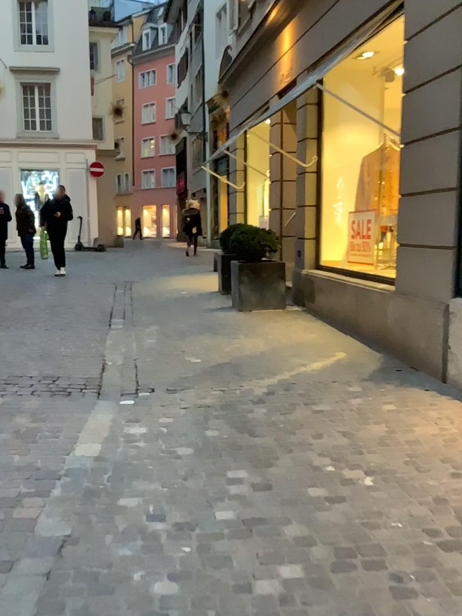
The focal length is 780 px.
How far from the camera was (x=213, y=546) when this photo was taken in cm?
284

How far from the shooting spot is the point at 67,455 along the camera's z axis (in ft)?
12.7

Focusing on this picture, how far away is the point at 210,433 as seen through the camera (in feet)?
14.0

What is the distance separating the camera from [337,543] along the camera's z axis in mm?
2863

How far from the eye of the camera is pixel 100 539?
2.90 meters

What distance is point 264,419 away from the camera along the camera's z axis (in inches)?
179

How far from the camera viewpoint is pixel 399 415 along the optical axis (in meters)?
4.58

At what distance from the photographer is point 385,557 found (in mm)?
2738
